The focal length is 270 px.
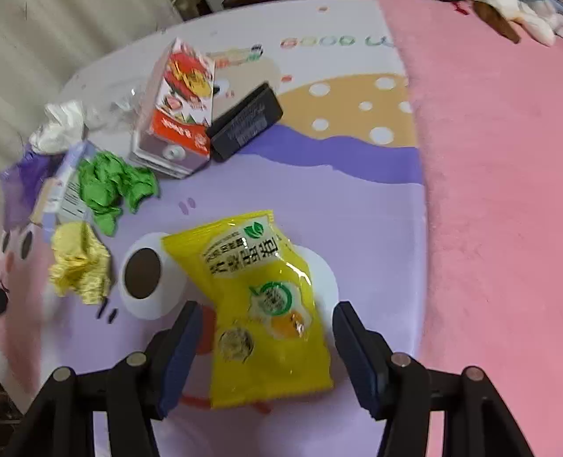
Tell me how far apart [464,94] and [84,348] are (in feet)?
1.393

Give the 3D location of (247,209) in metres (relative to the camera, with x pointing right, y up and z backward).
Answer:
(-0.023, 0.013, -0.185)

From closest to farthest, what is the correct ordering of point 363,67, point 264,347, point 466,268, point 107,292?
point 264,347 → point 466,268 → point 107,292 → point 363,67

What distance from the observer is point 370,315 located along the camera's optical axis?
0.472ft

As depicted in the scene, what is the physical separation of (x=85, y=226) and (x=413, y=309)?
257mm

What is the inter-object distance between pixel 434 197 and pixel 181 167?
18.7 centimetres

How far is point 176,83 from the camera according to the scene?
181mm

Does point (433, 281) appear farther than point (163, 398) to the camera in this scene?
Yes

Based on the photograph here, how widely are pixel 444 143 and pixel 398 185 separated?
0.072m

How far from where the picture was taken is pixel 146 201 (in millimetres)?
209

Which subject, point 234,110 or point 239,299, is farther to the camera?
point 234,110

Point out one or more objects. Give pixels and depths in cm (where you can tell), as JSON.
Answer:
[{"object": "yellow snack packet", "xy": [262, 307], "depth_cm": 13.6}, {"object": "pink blanket", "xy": [509, 197]}]

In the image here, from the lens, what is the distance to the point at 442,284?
0.497 feet

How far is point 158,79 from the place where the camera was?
0.180m

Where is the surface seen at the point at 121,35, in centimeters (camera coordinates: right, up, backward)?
(-45.4, 57.3, -53.5)

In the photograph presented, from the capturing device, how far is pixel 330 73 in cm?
22.0

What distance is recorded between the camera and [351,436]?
0.119m

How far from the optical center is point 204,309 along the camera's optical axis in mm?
165
